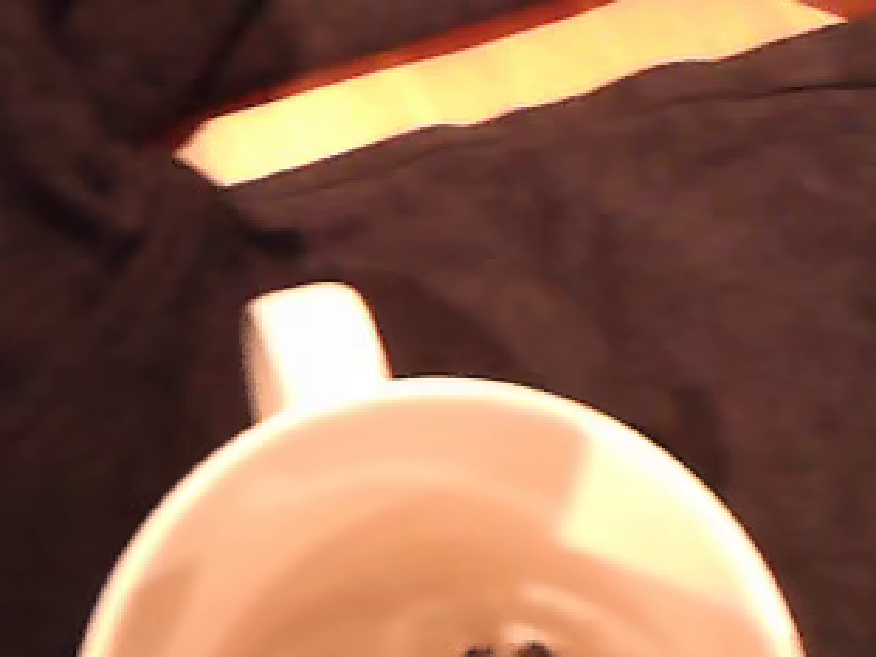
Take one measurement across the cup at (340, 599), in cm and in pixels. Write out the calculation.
Actual size ≈ 7.8 cm
Edges: (92, 621), (766, 563)
Size in pixels = √((766 - 92)² + (621 - 563)²) = 676 px
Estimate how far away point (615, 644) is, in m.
0.17
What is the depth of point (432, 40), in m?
0.28
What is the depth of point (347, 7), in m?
0.27
